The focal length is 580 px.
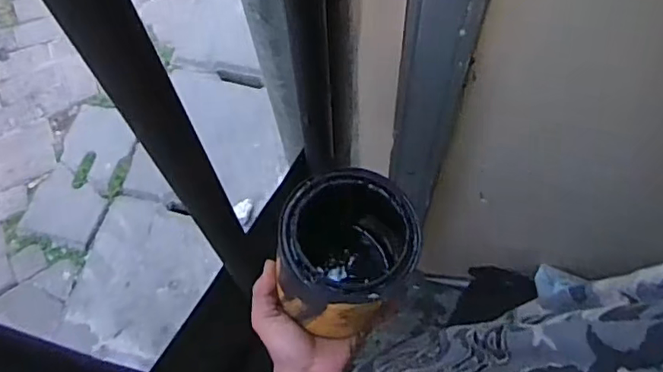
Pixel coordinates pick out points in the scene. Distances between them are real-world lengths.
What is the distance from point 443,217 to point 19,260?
4.112 feet

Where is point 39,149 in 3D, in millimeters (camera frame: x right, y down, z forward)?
(-954, -118, 1882)

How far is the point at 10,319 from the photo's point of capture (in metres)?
1.696

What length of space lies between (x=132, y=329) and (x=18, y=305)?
14.82 inches

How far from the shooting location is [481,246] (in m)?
1.319

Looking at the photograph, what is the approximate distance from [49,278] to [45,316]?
0.113 meters

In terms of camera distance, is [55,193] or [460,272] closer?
[460,272]

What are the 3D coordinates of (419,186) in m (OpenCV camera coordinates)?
(0.141, 0.001, 0.924)

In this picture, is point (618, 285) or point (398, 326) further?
point (398, 326)

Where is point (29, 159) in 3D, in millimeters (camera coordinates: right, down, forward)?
(-988, -86, 1879)

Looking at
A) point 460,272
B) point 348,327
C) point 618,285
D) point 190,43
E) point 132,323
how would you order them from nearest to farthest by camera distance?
point 618,285 < point 348,327 < point 460,272 < point 132,323 < point 190,43

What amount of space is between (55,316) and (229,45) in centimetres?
102.1

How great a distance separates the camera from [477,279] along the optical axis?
1360 millimetres

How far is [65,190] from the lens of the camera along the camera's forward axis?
1.804 m

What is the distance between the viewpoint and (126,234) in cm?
170.2

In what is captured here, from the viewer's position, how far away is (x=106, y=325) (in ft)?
5.319

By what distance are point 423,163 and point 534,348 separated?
0.601m

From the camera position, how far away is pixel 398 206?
0.456 m

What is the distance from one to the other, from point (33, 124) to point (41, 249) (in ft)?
1.477

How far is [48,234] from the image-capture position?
1.727 m

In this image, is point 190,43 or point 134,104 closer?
point 134,104

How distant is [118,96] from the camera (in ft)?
1.221

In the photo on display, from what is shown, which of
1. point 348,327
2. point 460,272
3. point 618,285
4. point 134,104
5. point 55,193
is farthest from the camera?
point 55,193
